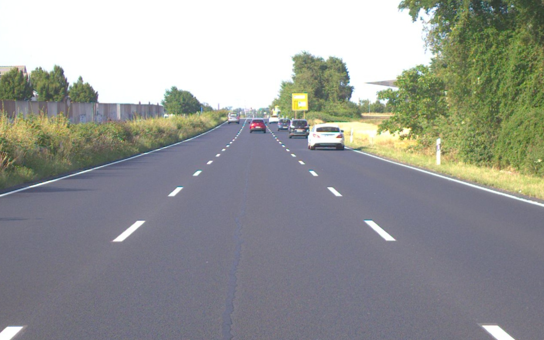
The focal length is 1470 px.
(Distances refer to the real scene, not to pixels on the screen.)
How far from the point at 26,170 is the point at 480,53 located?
73.9ft

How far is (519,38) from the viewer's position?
2146 inches

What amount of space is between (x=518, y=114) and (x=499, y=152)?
1.82m

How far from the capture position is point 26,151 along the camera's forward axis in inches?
1558

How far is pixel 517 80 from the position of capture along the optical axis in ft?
178

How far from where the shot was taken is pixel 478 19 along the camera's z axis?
54371mm

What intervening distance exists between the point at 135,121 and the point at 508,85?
85.9 feet

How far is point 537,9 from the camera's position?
53690mm

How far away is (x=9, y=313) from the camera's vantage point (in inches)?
467

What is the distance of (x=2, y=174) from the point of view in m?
34.8

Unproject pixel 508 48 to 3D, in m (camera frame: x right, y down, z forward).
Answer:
(8.77, -4.48, 54.56)

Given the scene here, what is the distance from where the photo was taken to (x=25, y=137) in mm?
40481

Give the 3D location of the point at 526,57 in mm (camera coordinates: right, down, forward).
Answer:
(9310, -4109, 53897)

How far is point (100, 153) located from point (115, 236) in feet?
108

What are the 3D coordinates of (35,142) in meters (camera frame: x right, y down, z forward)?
(-6.50, -0.75, 40.54)

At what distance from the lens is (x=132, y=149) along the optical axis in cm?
6471
